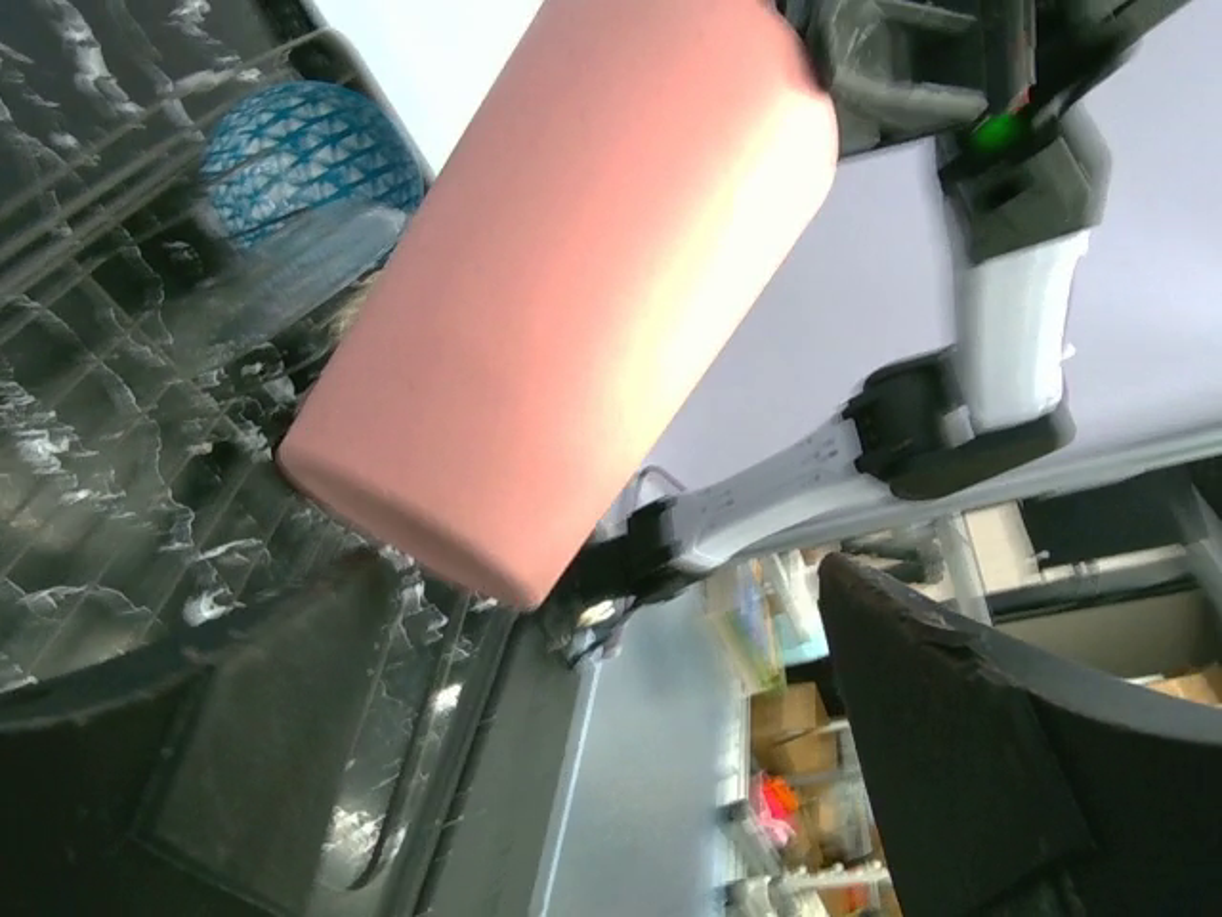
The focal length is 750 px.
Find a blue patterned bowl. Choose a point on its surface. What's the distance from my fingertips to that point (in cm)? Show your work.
Where the fingertips would meet: pixel (604, 562), depth ≈ 14.9 cm
Blue patterned bowl: pixel (302, 144), depth ≈ 42.7 cm
Forward = object depth − fingertip depth = 42.7 − 14.9 = 27.8 cm
Right of the fingertips ≈ -17.8 cm
Down from the fingertips ≈ -20.5 cm
Distance = √(forward² + right² + down²) = √(27.8² + (-17.8)² + (-20.5)²) = 38.9 cm
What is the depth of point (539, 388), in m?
0.141
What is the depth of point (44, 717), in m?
0.062
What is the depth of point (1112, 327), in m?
0.855
